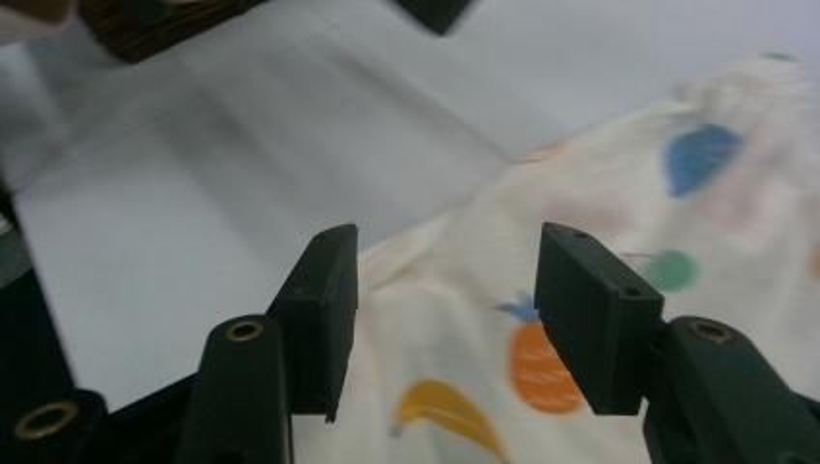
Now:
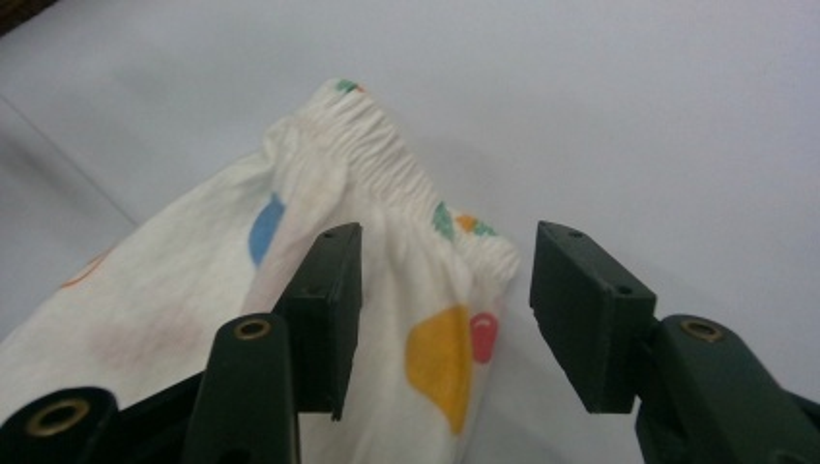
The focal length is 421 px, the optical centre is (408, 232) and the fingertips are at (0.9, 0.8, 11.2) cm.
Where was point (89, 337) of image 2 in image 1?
[548, 202]
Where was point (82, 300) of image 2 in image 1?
[543, 174]
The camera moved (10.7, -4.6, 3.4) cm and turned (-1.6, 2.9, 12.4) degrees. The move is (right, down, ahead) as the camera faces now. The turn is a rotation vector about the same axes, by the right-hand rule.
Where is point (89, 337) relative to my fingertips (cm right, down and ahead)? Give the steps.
In image 1: (548, 202)
Lens distortion: small
With the camera's turn undone = (548, 202) rotated by (1.6, -2.9, -12.4) degrees = (514, 164)
Parallax in x = 514 - 89 = 425 px
Pixels from centre = 514 - 408 = 106 px
Depth = (focal length * move right - pixels from centre * move ahead) / parallax = (421 * 10.7 - 106 * 3.4) / 425 = (4504.7 - 360.4) / 425 = 4144.3 / 425 = 9.8 cm
Right of the camera = (x - centre x) * depth / focal length = (89 - 408) * 9.8 / 421 = -7.4 cm
Down from the camera = (y - centre y) * depth / focal length = (337 - 232) * 9.8 / 421 = 2.4 cm
From the fingertips = (right, down, depth) - fingertips = (-7.4, 2.4, 9.8) - (0.9, 0.8, 11.2) = (-8.3, 1.6, -1.4) cm
Would the fingertips close on that exact spot? no
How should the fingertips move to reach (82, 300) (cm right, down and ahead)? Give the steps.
In image 1: (543, 174)
Lens distortion: small
With the camera's turn undone = (543, 174) rotated by (1.6, -2.9, -12.4) degrees = (504, 138)
Parallax in x = 504 - 82 = 422 px
Pixels from centre = 504 - 408 = 96 px
Depth = (focal length * move right - pixels from centre * move ahead) / parallax = (421 * 10.7 - 96 * 3.4) / 422 = (4504.7 - 326.4) / 422 = 4178.3 / 422 = 9.9 cm
Right of the camera = (x - centre x) * depth / focal length = (82 - 408) * 9.9 / 421 = -7.7 cm
Down from the camera = (y - centre y) * depth / focal length = (300 - 232) * 9.9 / 421 = 1.6 cm
From the fingertips = (right, down, depth) - fingertips = (-7.7, 1.6, 9.9) - (0.9, 0.8, 11.2) = (-8.6, 0.8, -1.3) cm
Would the fingertips close on that exact spot? no
